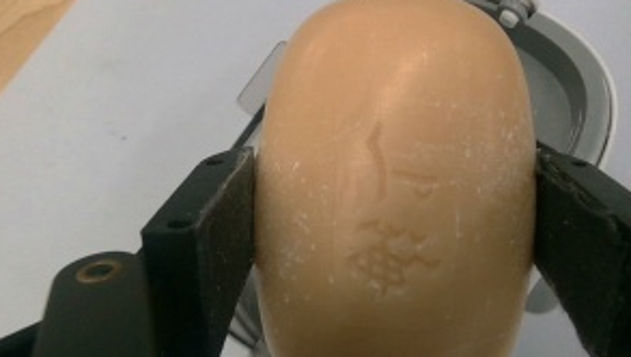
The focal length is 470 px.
lens-to-surface at (128,280) distance ... 7.3 cm
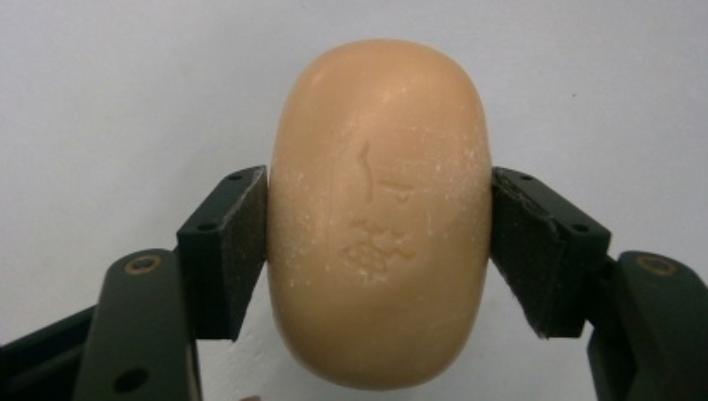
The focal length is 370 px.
lens-to-surface at (247,317) distance ... 16.4 cm
